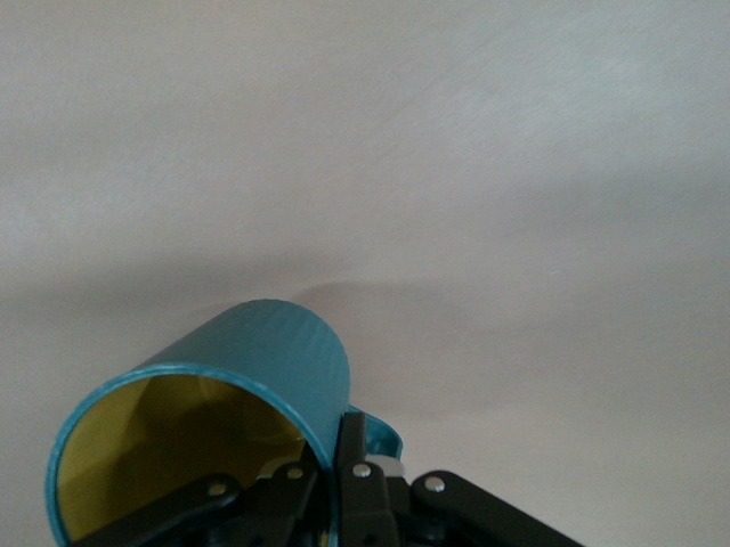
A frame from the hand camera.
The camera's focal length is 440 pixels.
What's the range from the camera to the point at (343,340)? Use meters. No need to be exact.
That's 0.26 metres.
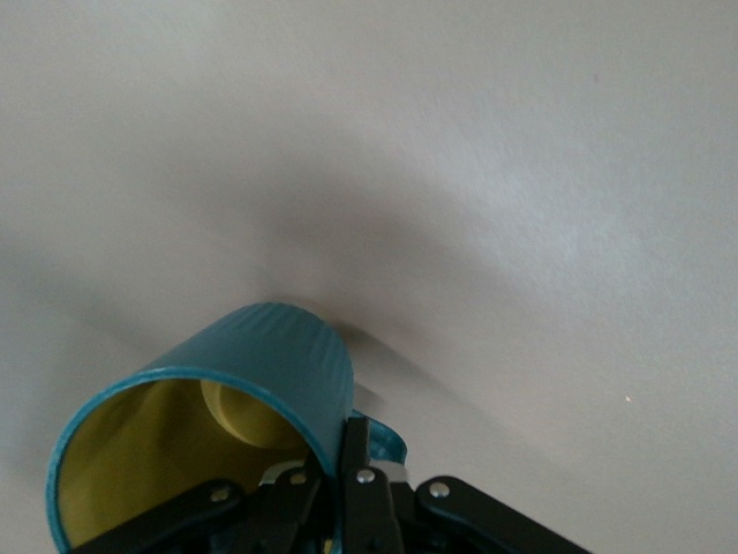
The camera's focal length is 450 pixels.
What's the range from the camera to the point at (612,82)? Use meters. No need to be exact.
That's 0.19 metres.
